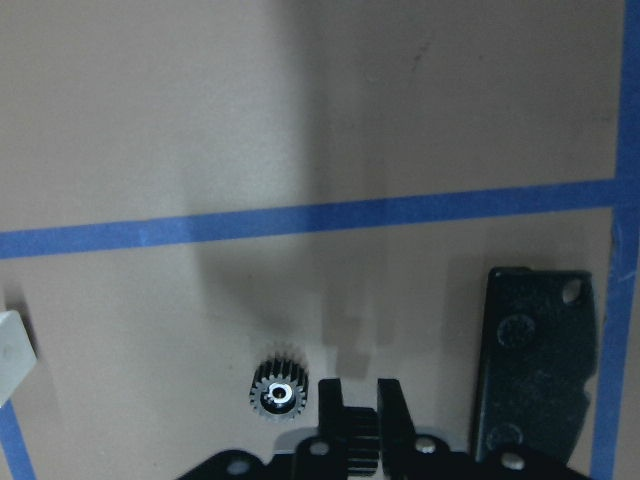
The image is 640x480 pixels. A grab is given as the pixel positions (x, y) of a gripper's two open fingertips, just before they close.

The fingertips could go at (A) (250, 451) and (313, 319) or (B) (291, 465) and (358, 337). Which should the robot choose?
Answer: A

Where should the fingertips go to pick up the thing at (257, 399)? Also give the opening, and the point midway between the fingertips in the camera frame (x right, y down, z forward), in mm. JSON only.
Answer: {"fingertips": [[223, 380], [336, 394]], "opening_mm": 44, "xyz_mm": [-16, 56, 179]}

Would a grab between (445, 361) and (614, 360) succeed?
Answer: Yes

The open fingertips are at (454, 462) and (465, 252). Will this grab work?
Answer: No

